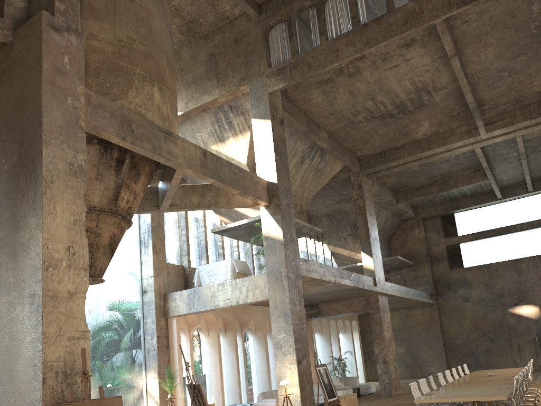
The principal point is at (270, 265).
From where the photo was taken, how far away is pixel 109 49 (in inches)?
333

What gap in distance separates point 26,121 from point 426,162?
15757 millimetres

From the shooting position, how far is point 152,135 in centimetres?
868

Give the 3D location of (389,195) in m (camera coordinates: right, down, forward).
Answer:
(5.70, -3.38, 22.30)

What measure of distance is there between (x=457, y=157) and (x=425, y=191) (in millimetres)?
3222

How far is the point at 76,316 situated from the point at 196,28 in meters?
11.2

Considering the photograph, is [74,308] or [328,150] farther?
[328,150]

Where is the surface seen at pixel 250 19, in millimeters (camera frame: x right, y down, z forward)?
(-562, -6974, 13171)

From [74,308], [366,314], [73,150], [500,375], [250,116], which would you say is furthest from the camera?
[366,314]

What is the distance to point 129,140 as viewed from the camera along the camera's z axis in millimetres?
8128

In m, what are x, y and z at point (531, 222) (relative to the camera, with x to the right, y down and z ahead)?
(13.35, -2.20, 23.73)

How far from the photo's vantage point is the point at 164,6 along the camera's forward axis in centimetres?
1005

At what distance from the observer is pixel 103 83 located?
325 inches

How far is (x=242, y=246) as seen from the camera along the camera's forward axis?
61276 mm

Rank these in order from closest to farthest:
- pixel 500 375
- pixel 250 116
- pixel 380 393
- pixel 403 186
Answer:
pixel 500 375 → pixel 250 116 → pixel 380 393 → pixel 403 186

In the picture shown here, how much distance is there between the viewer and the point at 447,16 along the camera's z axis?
10.2 metres

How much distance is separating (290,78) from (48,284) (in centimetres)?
910

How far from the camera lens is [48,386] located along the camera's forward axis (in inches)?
202

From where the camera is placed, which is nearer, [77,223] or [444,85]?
[77,223]

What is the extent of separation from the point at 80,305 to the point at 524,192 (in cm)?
2409

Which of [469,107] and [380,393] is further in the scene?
[380,393]

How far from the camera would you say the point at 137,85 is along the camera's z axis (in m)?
8.71

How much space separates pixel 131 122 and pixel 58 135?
8.46 feet
